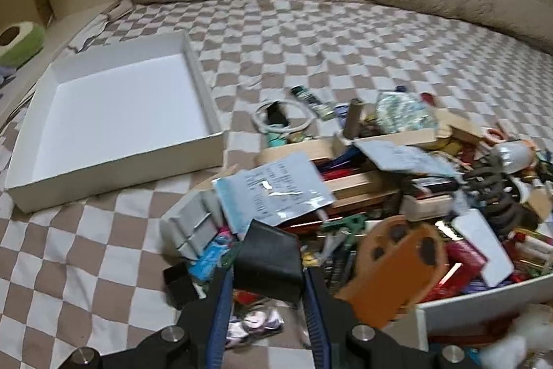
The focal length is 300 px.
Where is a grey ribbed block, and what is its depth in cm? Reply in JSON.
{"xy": [192, 222], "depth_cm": 26.5}
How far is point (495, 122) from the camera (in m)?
0.41
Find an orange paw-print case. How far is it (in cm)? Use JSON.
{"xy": [400, 266], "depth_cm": 23.4}
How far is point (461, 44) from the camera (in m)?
0.60
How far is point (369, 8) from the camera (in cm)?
69.7
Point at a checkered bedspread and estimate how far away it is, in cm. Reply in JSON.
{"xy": [38, 286], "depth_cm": 23.2}
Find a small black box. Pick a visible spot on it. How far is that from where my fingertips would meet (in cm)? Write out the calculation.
Where the fingertips would meet: at (264, 279), depth ~ 13.1 cm
Small black box: at (268, 264), depth ~ 11.9 cm
Forward = object depth - fingertip depth = 11.9 - 13.1 = -1.2 cm
Right of the fingertips ~ 0.2 cm
Down from the fingertips ~ -0.9 cm
Distance = sqrt(forward**2 + right**2 + down**2) = sqrt((-1.2)**2 + 0.2**2 + (-0.9)**2) = 1.5 cm
